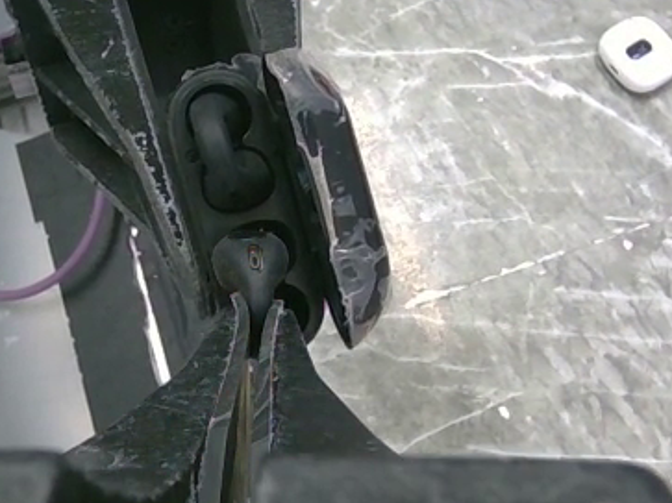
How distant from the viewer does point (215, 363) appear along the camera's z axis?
11.0cm

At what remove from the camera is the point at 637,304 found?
1.615 feet

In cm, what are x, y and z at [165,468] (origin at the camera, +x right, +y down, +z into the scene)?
(-1.7, 2.2, 7.2)

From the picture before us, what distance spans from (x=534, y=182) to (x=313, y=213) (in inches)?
15.34

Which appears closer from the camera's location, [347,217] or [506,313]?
[347,217]

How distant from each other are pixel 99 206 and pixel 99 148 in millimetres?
307

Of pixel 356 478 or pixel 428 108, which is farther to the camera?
pixel 428 108

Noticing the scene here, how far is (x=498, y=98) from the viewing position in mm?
534

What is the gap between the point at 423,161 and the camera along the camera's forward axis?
1.704ft

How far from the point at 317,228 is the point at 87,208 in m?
0.39

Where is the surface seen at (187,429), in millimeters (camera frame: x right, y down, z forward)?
(-17, 21, 85)

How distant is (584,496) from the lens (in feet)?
0.11

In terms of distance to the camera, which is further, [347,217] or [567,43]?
[567,43]

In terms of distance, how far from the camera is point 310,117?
14.6 centimetres

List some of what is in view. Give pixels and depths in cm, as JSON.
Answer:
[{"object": "glossy black earbud", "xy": [256, 257], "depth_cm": 16.0}]

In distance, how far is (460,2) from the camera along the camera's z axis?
1.825 feet

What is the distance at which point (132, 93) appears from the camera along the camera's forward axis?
159 mm

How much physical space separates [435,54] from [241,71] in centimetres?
40.8
